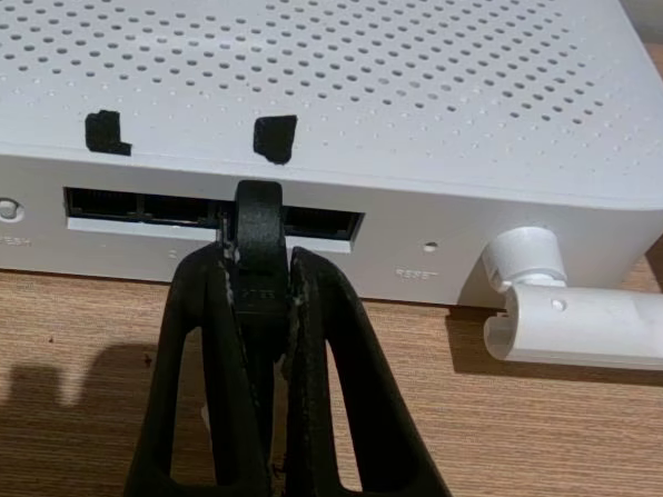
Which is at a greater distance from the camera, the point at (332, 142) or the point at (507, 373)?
the point at (507, 373)

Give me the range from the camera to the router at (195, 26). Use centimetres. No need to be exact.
16 cm

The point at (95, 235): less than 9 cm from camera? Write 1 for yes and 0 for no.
0

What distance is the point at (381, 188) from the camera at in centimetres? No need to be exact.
15 cm

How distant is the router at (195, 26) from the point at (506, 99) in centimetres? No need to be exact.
7 cm

